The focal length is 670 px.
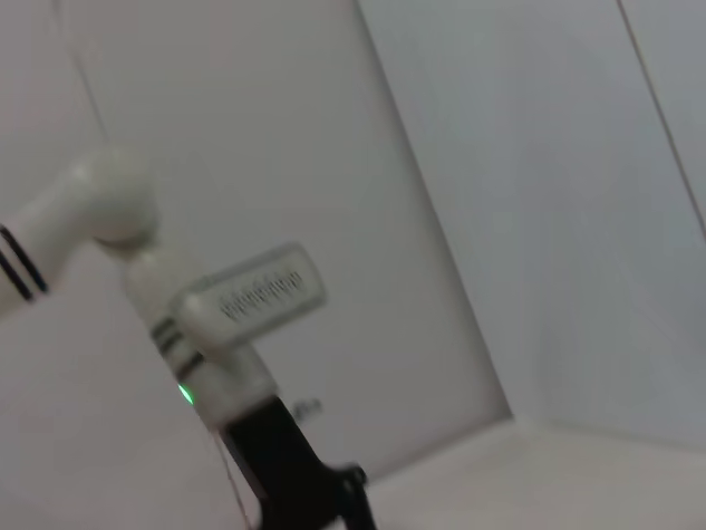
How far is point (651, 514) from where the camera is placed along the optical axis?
1.960 feet

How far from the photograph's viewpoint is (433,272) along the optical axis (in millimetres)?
899

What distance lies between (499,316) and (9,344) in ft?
1.851

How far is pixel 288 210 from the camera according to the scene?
840 mm

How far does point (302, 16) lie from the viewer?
858 millimetres

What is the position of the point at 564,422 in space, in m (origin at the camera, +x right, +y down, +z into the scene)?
(0.252, 0.187, 0.805)

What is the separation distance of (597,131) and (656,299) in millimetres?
161

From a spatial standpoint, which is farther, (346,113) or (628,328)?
(346,113)

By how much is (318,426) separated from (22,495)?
1.094ft

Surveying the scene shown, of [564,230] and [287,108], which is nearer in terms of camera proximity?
[564,230]

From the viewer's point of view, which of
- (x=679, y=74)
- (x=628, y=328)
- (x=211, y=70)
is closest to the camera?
(x=679, y=74)

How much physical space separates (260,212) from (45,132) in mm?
251

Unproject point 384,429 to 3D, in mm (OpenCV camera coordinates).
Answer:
(40, 212, 871)

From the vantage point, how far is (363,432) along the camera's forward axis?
86.2 cm

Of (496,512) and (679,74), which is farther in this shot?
(496,512)

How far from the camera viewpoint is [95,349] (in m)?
0.767

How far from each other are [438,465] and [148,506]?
1.160ft

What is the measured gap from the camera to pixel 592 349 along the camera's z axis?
2.347 feet

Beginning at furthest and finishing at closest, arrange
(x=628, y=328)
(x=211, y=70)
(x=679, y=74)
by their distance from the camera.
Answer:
(x=211, y=70)
(x=628, y=328)
(x=679, y=74)

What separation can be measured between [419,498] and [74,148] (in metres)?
0.564

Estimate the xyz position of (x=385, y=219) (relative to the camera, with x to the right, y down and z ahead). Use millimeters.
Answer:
(42, -60, 881)

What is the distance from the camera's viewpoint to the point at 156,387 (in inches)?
30.91

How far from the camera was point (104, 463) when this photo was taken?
764mm
